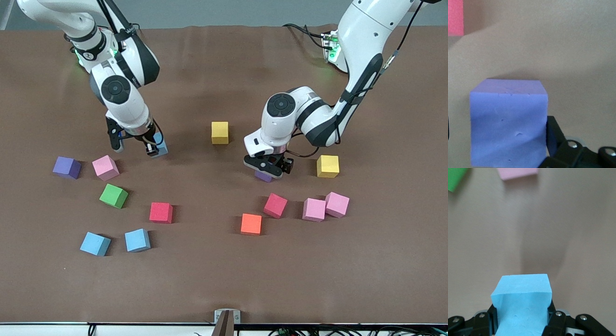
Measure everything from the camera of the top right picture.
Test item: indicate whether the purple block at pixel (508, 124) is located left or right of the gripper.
Right

